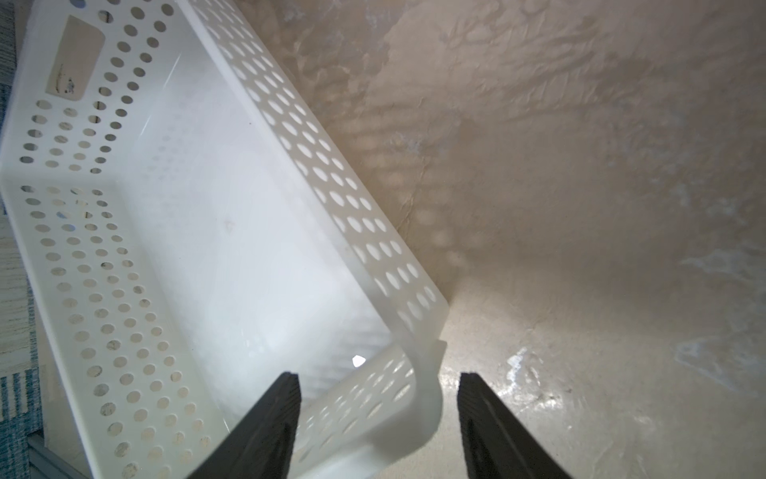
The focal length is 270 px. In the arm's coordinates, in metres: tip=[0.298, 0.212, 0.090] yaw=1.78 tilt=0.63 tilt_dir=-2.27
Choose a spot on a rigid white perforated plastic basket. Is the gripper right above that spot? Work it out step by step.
Rigid white perforated plastic basket: pixel (222, 265)
Where the gripper would land: (431, 329)
Error right in the picture ≈ -0.180 m
Error up in the picture ≈ 0.030 m
Picture right, in the arm's axes = (cos(yaw), sin(yaw)) = (cos(1.78), sin(1.78)) = (-0.208, 0.978)
Picture up, in the arm's axes = (-sin(yaw), cos(yaw)) = (-0.978, -0.208)
Move = error right · picture right + error up · picture up = -0.180 · (-0.208, 0.978) + 0.030 · (-0.978, -0.208) = (0.008, -0.182) m
Goal = tip + move = (0.298, 0.212) + (0.008, -0.182) = (0.306, 0.030) m
Length of the move = √(0.008² + (-0.182)²) = 0.182 m
Lined up (within 0.02 m)? 0.182 ≥ 0.02, so no
